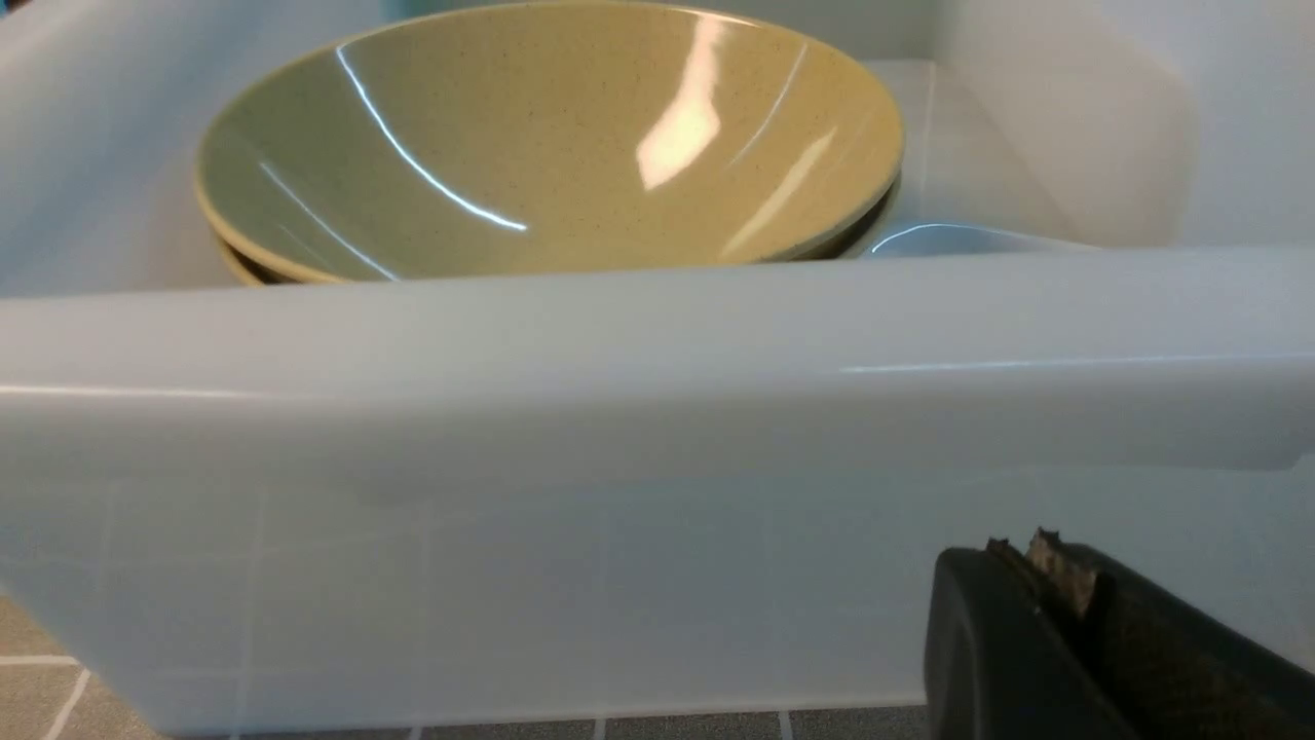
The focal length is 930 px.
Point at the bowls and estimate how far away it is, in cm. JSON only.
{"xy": [546, 144], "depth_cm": 38.7}
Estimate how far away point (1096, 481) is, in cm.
15.7
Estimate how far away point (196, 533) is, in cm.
16.8
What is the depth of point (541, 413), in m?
0.141
